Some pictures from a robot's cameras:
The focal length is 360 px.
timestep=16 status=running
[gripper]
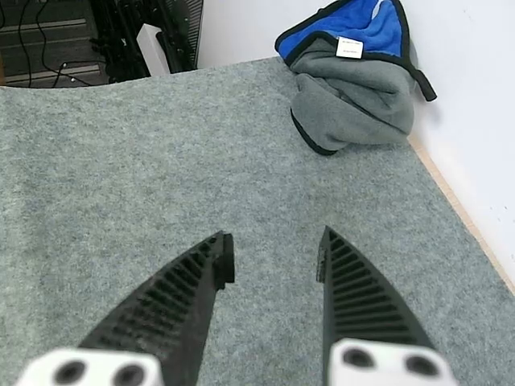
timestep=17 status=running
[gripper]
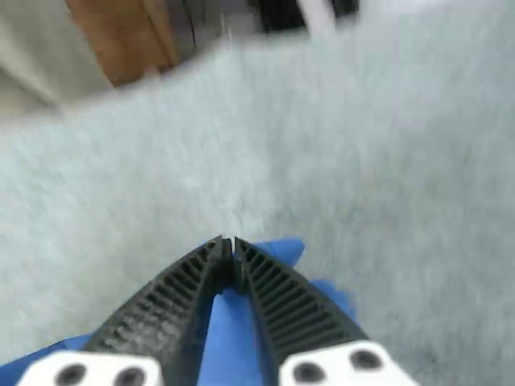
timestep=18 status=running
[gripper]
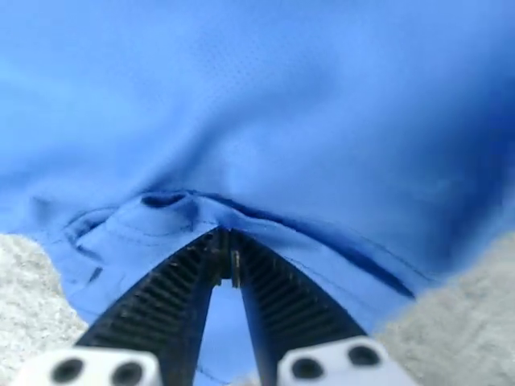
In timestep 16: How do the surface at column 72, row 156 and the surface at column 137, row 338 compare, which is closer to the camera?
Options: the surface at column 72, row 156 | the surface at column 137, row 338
the surface at column 137, row 338
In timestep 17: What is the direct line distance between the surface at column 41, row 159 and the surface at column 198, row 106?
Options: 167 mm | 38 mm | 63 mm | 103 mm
167 mm
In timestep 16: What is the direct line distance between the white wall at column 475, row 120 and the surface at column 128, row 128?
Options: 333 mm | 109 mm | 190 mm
333 mm
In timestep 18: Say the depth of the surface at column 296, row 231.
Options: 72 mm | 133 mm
133 mm
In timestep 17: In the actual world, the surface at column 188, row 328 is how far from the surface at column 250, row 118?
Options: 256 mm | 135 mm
256 mm
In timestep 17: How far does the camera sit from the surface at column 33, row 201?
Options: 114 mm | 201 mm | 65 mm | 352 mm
352 mm
